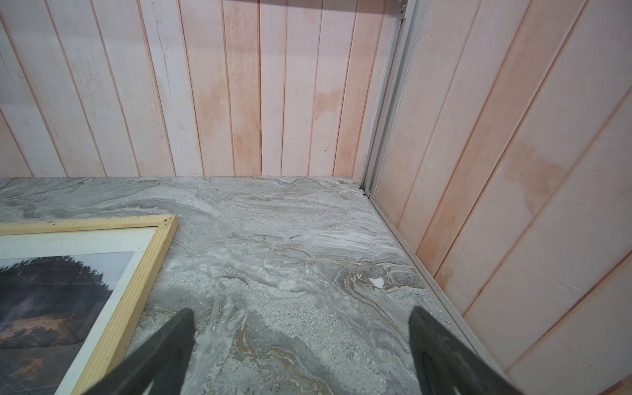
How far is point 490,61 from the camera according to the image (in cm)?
30.0

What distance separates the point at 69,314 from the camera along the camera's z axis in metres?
0.251

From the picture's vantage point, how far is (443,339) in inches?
2.84

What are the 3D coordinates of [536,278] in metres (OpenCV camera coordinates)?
(0.271, 0.091, 0.253)

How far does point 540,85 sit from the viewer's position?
248 mm

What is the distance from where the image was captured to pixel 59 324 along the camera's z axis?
24.3cm

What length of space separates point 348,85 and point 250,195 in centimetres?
31.6

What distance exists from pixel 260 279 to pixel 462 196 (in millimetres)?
329

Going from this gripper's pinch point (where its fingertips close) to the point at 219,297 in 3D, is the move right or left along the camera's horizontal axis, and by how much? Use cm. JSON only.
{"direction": "left", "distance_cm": 10.4}

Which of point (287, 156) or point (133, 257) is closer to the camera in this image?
point (133, 257)

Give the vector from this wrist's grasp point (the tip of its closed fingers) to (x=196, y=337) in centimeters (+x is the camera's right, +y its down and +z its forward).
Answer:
(-11.4, 9.8, 15.0)

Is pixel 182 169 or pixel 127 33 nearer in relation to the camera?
pixel 127 33

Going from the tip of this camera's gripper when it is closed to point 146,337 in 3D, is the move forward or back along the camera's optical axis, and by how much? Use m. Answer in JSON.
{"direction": "forward", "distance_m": 0.147}

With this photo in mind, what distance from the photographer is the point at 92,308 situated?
0.258 meters

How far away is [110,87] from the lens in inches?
17.01

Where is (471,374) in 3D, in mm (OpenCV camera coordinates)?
(47, 46, 60)

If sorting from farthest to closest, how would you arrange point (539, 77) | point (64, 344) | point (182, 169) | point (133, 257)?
point (182, 169) → point (133, 257) → point (539, 77) → point (64, 344)

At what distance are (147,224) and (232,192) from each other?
0.168 metres

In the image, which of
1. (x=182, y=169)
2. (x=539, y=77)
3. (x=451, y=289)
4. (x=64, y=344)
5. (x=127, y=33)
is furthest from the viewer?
(x=182, y=169)

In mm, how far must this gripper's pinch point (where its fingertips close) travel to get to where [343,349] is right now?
192

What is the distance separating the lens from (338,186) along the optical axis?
1.789 ft

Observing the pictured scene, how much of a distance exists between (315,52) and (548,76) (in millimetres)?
356

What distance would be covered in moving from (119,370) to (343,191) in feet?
1.613

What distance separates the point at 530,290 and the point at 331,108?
0.434 m

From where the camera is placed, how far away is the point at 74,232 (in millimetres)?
348

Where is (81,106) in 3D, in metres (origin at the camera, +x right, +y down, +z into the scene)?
(-0.437, -0.163, 0.440)

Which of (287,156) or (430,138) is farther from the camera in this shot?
(287,156)
